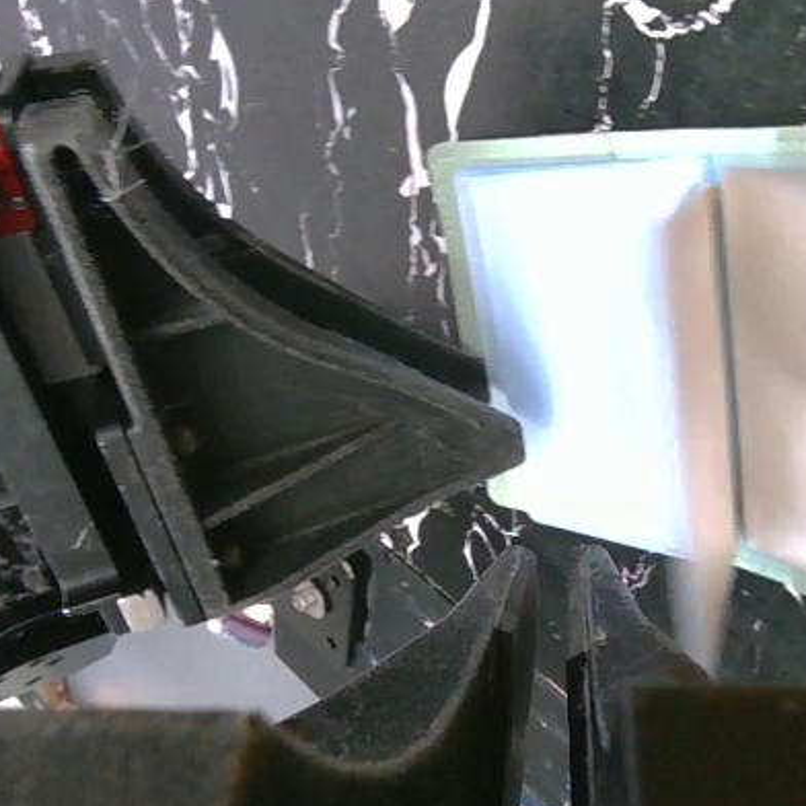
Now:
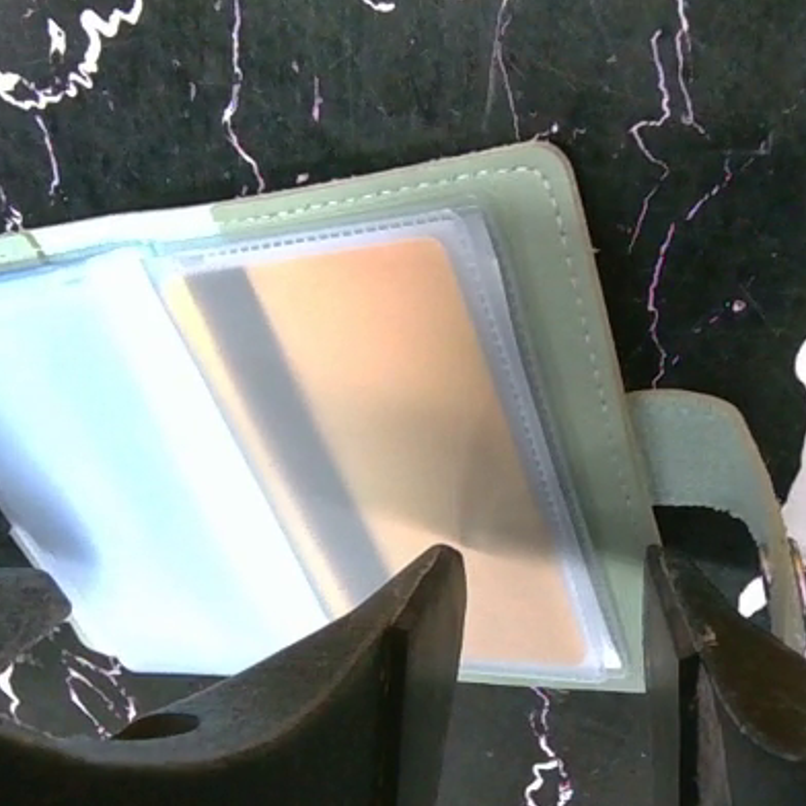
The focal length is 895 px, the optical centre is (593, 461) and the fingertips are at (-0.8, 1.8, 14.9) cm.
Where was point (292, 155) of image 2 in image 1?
out of view
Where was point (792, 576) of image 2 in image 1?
out of view
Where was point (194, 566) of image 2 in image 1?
[637, 442]
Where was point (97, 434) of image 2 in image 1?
[603, 311]
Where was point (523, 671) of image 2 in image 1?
out of view
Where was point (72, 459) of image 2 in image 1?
[573, 329]
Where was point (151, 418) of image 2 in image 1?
[656, 303]
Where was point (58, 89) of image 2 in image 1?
[687, 23]
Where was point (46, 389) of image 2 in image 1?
[576, 266]
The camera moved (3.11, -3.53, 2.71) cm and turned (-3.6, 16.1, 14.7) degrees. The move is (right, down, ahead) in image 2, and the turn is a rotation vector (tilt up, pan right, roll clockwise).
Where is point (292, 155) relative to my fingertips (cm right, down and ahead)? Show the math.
Same point in image 1: out of view, so can't triangulate
Depth by eye ≈ 13.5 cm
Right of the camera = (x − centre x) × depth ÷ focal length = (292 − 593) × 13.5 ÷ 895 = -4.5 cm
Down from the camera = (y − centre y) × depth ÷ focal length = (155 − 461) × 13.5 ÷ 895 = -4.6 cm
Offset = (right, down, depth) − fingertips = (-4.5, -4.6, 13.5) − (-0.8, 1.8, 14.9) = (-3.7, -6.4, -1.4) cm
Is that point where the fingertips would close? no
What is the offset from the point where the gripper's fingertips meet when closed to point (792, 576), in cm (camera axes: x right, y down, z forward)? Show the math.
Same point in image 1: out of view, so can't triangulate
Depth by eye ≈ 15.3 cm
Right of the camera = (x − centre x) × depth ÷ focal length = (792 − 593) × 15.3 ÷ 895 = 3.4 cm
Down from the camera = (y − centre y) × depth ÷ focal length = (576 − 461) × 15.3 ÷ 895 = 2.0 cm
Offset = (right, down, depth) − fingertips = (3.4, 2.0, 15.3) − (-0.8, 1.8, 14.9) = (4.2, 0.2, 0.4) cm
Is that point where the fingertips would close? maybe
